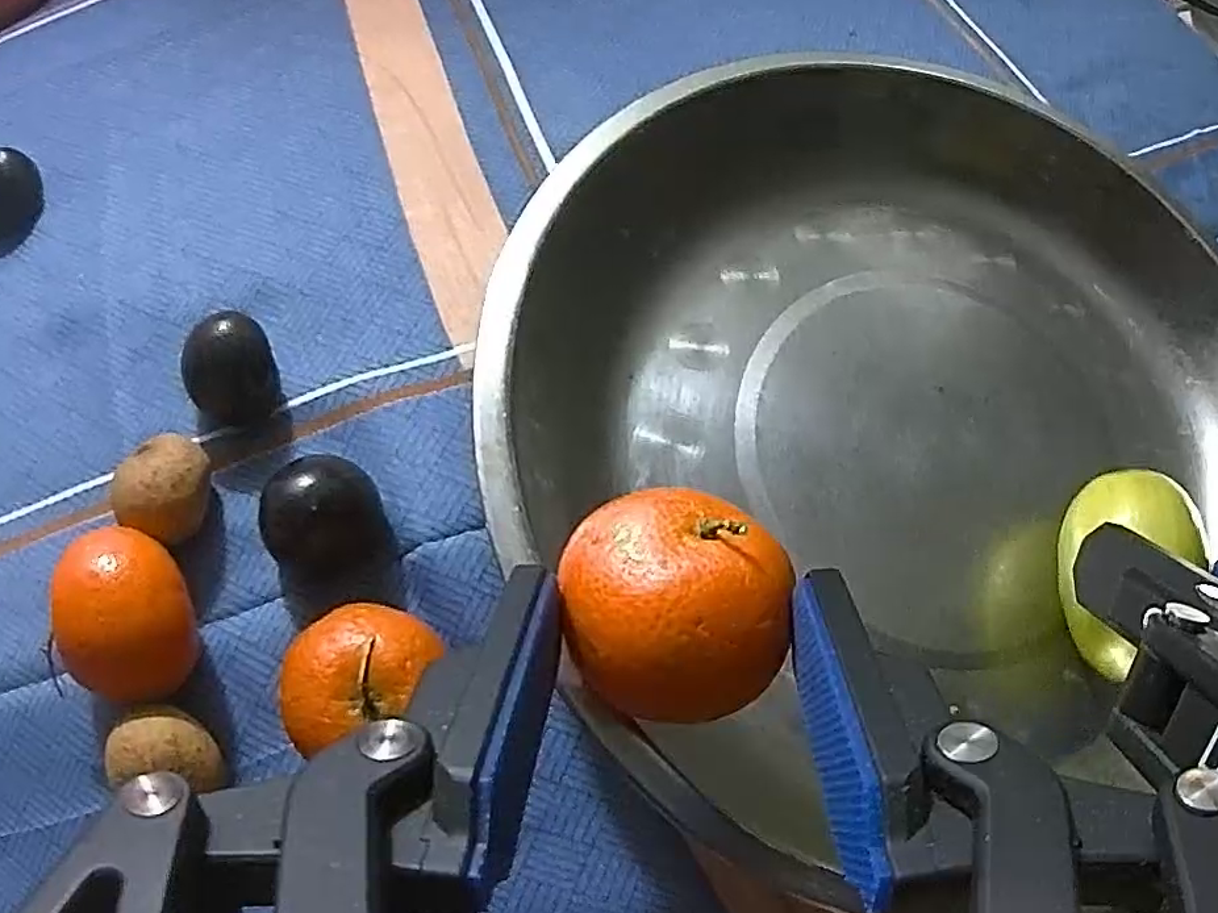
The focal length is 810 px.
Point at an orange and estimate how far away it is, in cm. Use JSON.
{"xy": [671, 586], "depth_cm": 11.4}
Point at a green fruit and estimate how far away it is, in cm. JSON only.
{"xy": [1147, 503], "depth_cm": 16.7}
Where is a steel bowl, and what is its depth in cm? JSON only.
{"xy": [884, 307], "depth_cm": 22.1}
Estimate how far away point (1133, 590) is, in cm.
13.0
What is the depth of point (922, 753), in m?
0.077
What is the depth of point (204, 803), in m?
0.069
